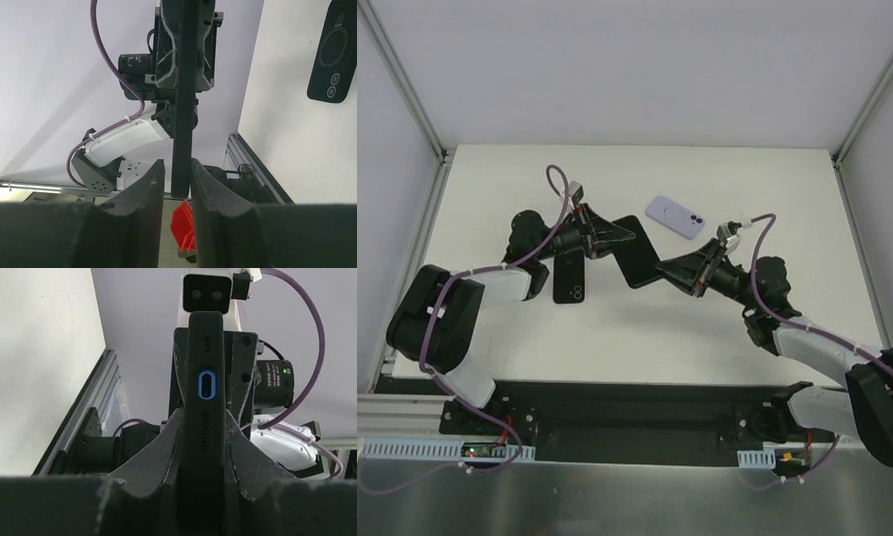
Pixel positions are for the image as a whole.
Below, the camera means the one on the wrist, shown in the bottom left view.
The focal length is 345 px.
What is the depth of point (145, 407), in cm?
91.0
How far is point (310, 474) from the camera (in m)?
0.53
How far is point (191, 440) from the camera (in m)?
0.10
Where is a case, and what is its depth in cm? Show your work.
Location: (206, 396)
Edge pixels: (178, 430), (226, 430)
Apparent span = 226 − 178 = 48 px
True span ≈ 1.3 cm
Distance = focal length × true span / apparent span = 345 × 1.3 / 48 = 9.3 cm
